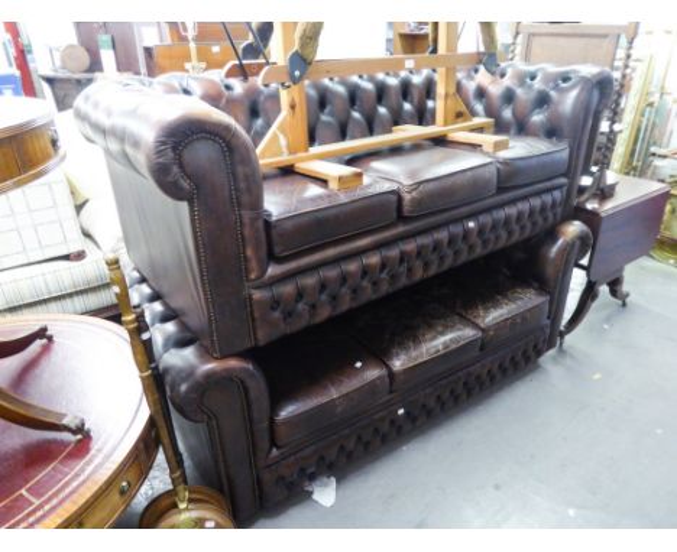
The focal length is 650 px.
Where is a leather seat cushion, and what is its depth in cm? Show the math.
Pixel: (431, 175)
Edges: (349, 164), (495, 182)
Size in pixels = √((495 − 349)² + (182 − 164)²) = 147 px
Real size ≈ 49.4 cm
Depth = focal length × real size / size in pixels = 650 × 49.4 / 147 = 218.4 cm
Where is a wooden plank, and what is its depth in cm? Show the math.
Pixel: (373, 143)
Edges: (261, 164), (492, 120)
Size in pixels = √((492 − 261)² + (164 − 120)²) = 235 px
Real size ≈ 87.2 cm
Depth = focal length × real size / size in pixels = 650 × 87.2 / 235 = 241.2 cm
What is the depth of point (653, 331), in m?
3.071
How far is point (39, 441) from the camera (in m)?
1.690
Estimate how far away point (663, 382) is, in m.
2.718
